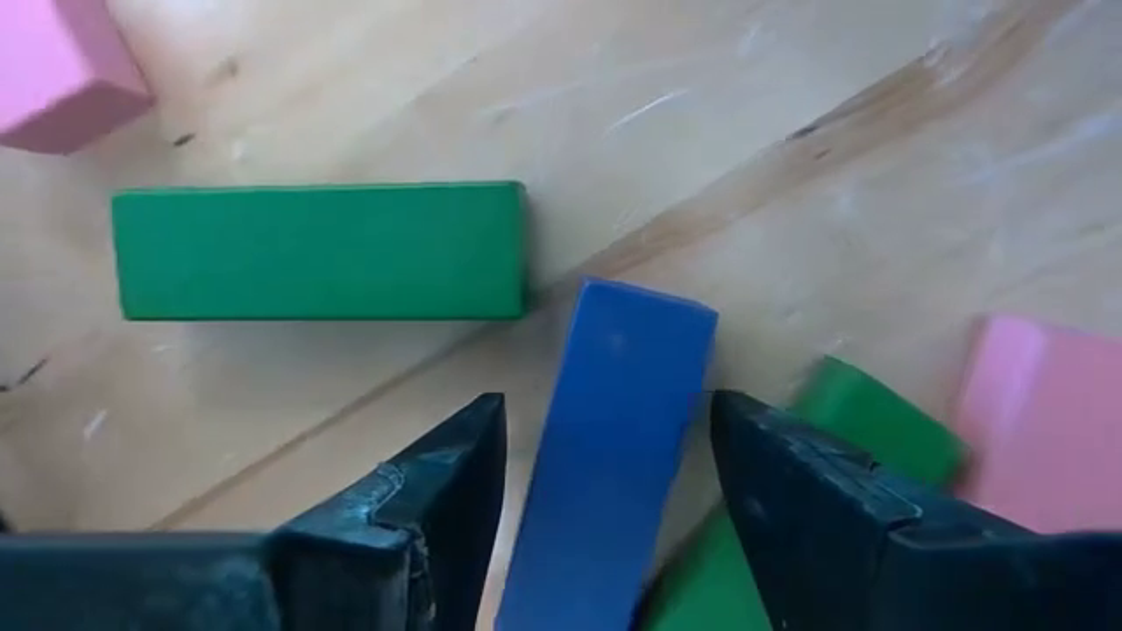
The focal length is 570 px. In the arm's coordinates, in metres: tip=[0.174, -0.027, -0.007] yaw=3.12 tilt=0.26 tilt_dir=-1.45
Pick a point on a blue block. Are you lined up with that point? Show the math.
Blue block: pixel (603, 437)
Spot straight below the gripper: (618, 419)
Error right in the picture ≈ -0.003 m
Error up in the picture ≈ 0.001 m
Picture right, in the arm's axes = (cos(yaw), sin(yaw)) = (cos(3.12), sin(3.12)) = (-1.000, 0.022)
Picture up, in the arm's axes = (-sin(yaw), cos(yaw)) = (-0.022, -1.000)
Move = error right × picture right + error up × picture up = -0.003 × (-1.000, 0.022) + 0.001 × (-0.022, -1.000) = (0.003, -0.001) m
Goal = tip + move = (0.174, -0.027) + (0.003, -0.001) = (0.177, -0.028) m
Length of the move = √(0.003² + (-0.001)²) = 0.003 m
Lined up (within 0.02 m)? 0.003 < 0.02, so yes
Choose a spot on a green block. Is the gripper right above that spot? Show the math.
Green block: pixel (870, 421)
Spot straight below the gripper: (618, 419)
Error right in the picture ≈ 0.043 m
Error up in the picture ≈ 0.003 m
Picture right, in the arm's axes = (cos(yaw), sin(yaw)) = (cos(3.12), sin(3.12)) = (-1.000, 0.022)
Picture up, in the arm's axes = (-sin(yaw), cos(yaw)) = (-0.022, -1.000)
Move = error right × picture right + error up × picture up = 0.043 × (-1.000, 0.022) + 0.003 × (-0.022, -1.000) = (-0.043, -0.002) m
Goal = tip + move = (0.174, -0.027) + (-0.043, -0.002) = (0.131, -0.029) m
Length of the move = √((-0.043)² + (-0.002)²) = 0.043 m
Lined up (within 0.02 m)? 0.043 ≥ 0.02, so no
